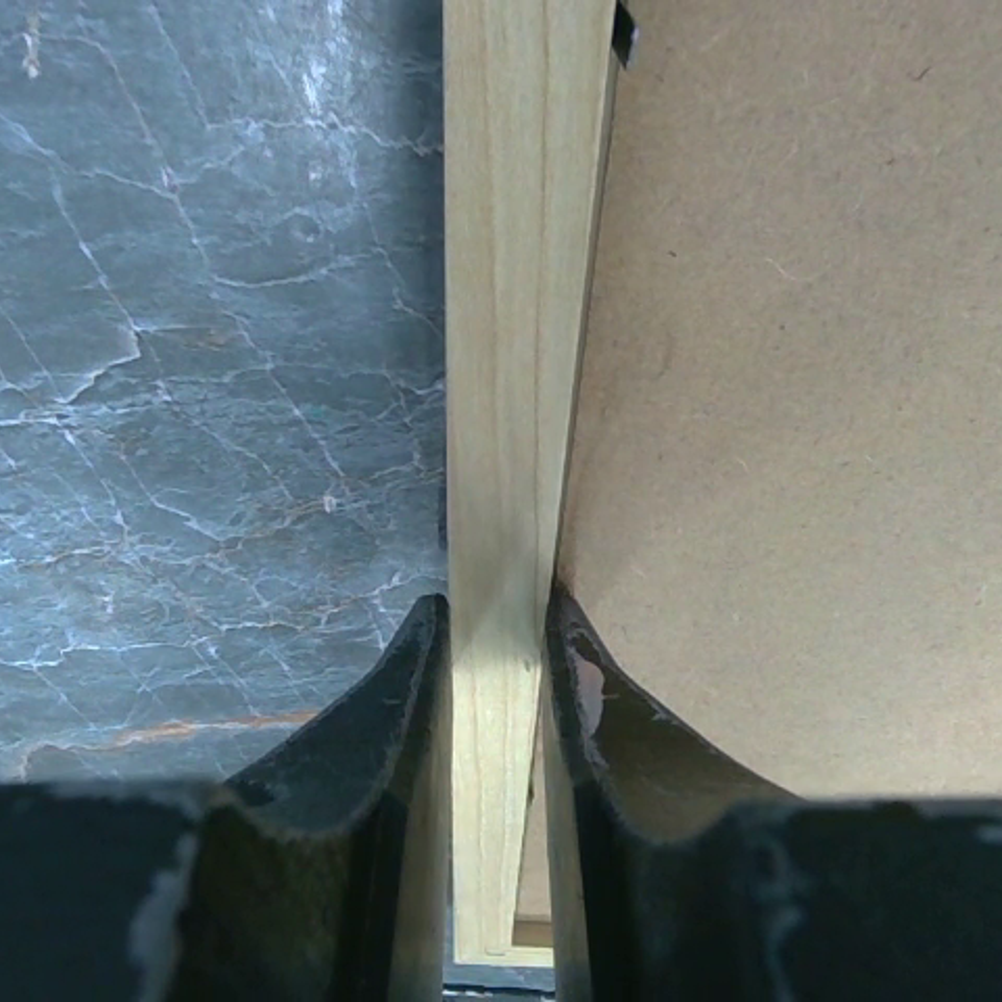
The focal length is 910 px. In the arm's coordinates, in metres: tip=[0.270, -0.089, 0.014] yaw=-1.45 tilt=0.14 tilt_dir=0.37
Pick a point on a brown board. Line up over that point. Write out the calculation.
Brown board: pixel (973, 552)
Spot straight below the gripper: (499, 616)
Error right in the picture ≈ 0.073 m
Error up in the picture ≈ 0.017 m
Picture right, in the arm's axes = (cos(yaw), sin(yaw)) = (cos(-1.45), sin(-1.45)) = (0.121, -0.993)
Picture up, in the arm's axes = (-sin(yaw), cos(yaw)) = (0.993, 0.121)
Move = error right × picture right + error up × picture up = 0.073 × (0.121, -0.993) + 0.017 × (0.993, 0.121) = (0.026, -0.070) m
Goal = tip + move = (0.270, -0.089) + (0.026, -0.070) = (0.296, -0.159) m
Distance to move = √(0.026² + (-0.070)²) = 0.075 m
Lined up already (within 0.02 m)? 0.075 ≥ 0.02, so no
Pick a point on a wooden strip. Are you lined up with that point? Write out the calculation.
Wooden strip: pixel (525, 46)
Spot straight below the gripper: (499, 616)
Error right in the picture ≈ 0.004 m
Error up in the picture ≈ 0.090 m
Picture right, in the arm's axes = (cos(yaw), sin(yaw)) = (cos(-1.45), sin(-1.45)) = (0.121, -0.993)
Picture up, in the arm's axes = (-sin(yaw), cos(yaw)) = (0.993, 0.121)
Move = error right × picture right + error up × picture up = 0.004 × (0.121, -0.993) + 0.090 × (0.993, 0.121) = (0.090, 0.007) m
Goal = tip + move = (0.270, -0.089) + (0.090, 0.007) = (0.360, -0.082) m
Distance to move = √(0.090² + 0.007²) = 0.090 m
Lined up (within 0.02 m)? 0.090 ≥ 0.02, so no
